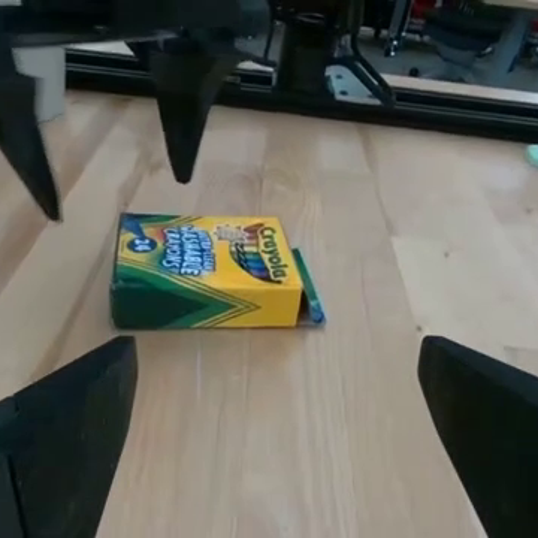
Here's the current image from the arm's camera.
Would moving the gripper 25 centimetres in its pointing direction leave it still before the yellow-green crayon box at (205, 272)?
Answer: Nope.
Please say if the yellow-green crayon box at (205, 272) is on the left or right of the tool.
Answer: Left.
